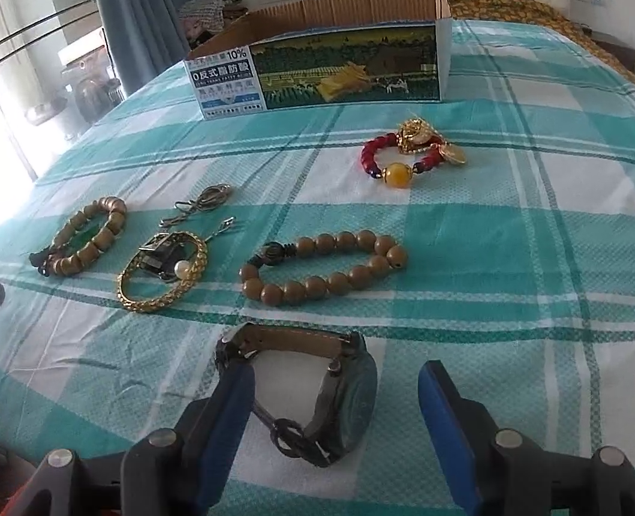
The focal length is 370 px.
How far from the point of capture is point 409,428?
130 millimetres

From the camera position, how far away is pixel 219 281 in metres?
0.210

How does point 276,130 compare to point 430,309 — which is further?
point 276,130

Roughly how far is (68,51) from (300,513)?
3161mm

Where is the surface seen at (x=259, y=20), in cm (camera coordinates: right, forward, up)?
(-9.2, 47.0, 35.9)

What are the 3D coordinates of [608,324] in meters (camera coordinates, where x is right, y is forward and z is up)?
(0.141, 0.136, -0.031)

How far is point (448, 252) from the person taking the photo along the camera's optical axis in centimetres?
19.1

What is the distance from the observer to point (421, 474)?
0.116 meters

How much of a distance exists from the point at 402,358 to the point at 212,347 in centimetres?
9.3

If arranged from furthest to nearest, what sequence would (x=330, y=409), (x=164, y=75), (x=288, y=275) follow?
(x=164, y=75) > (x=288, y=275) > (x=330, y=409)

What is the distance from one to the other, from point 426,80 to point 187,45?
2028 mm

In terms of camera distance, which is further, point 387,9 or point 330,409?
point 387,9

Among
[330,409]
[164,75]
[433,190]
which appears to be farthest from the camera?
[164,75]

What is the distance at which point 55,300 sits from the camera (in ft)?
0.758

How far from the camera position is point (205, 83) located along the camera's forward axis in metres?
0.370

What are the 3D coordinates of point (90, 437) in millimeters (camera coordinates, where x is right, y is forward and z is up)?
(-119, 148, -91)

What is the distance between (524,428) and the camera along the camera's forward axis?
4.62 inches

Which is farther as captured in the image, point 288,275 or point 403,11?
point 403,11

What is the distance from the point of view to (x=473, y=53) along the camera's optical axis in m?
0.438

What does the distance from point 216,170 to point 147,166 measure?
10.6 cm

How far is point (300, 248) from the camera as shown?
0.205 meters

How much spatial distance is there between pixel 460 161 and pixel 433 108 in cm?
10.7

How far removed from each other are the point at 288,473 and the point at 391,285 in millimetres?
103
